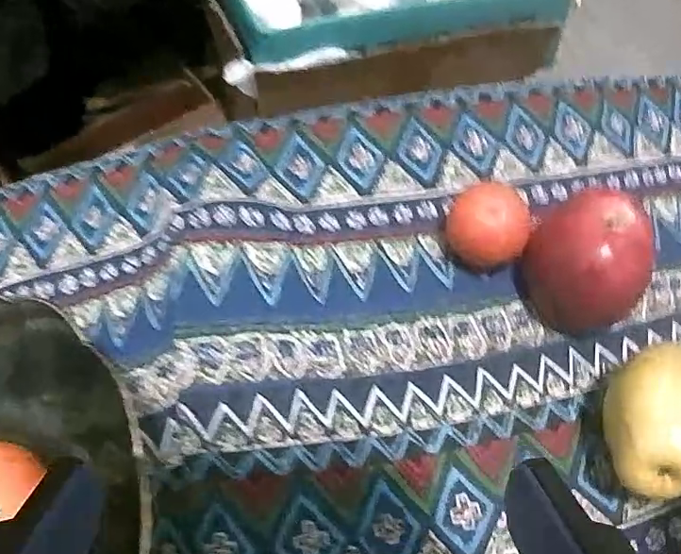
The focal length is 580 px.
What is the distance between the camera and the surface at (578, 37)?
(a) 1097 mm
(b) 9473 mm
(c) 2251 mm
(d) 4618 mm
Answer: a
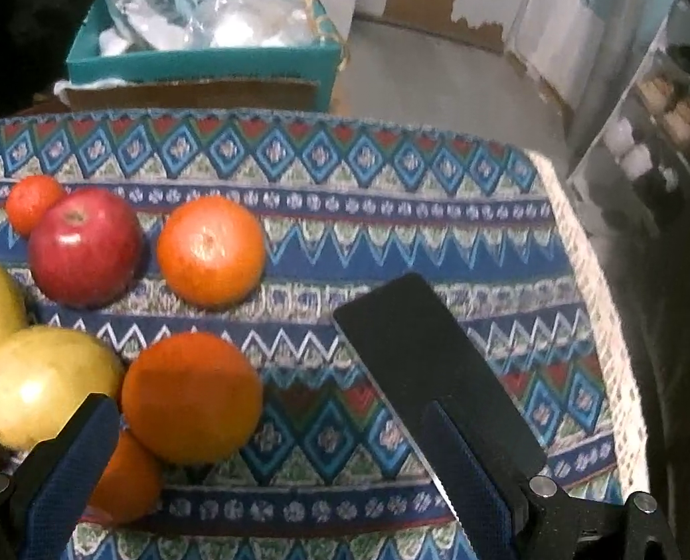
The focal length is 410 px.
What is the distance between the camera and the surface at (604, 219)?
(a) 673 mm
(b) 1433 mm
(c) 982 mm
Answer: c
